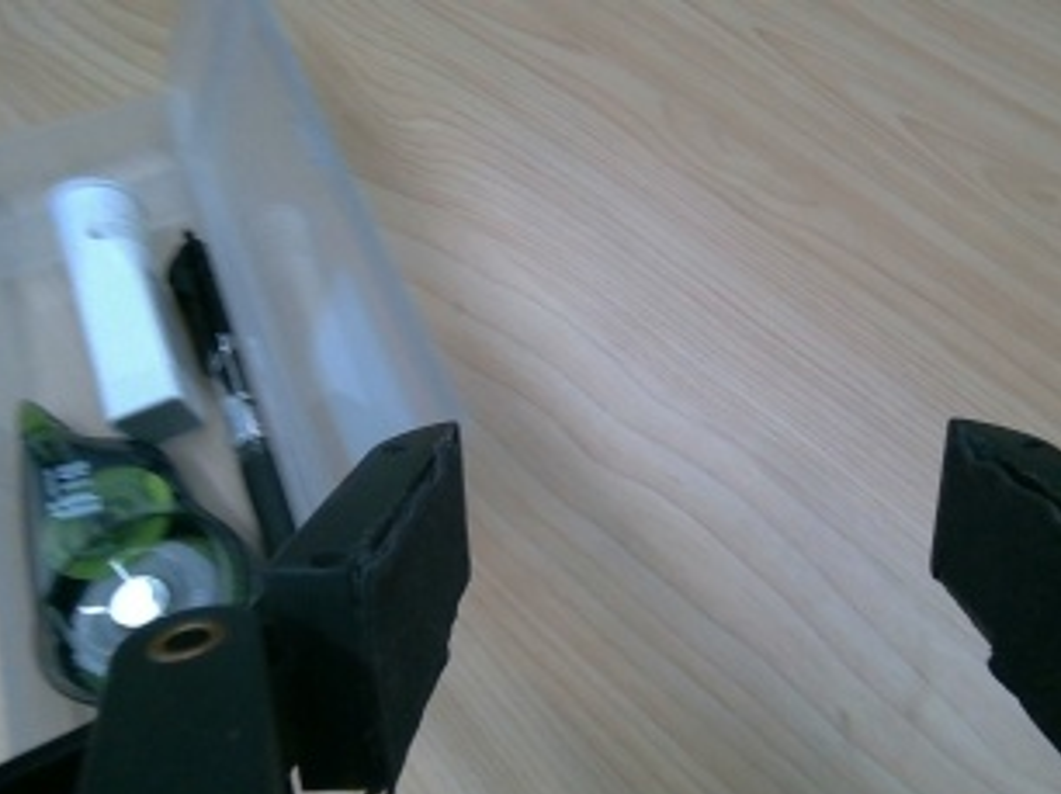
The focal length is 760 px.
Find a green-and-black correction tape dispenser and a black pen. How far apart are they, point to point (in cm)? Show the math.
Green-and-black correction tape dispenser: at (140, 559), depth ≈ 18.9 cm
Black pen: at (192, 275), depth ≈ 23.7 cm
Difference in the image plane ≈ 8.2 cm
Depth difference = 23.7 - 18.9 = 4.8 cm
Total distance = sqrt(difference in the image plane^2 + depth difference^2) = sqrt(8.2^2 + 4.8^2) = 9.5 cm
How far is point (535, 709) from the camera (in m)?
0.186
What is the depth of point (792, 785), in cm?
17.9
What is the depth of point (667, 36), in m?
0.316
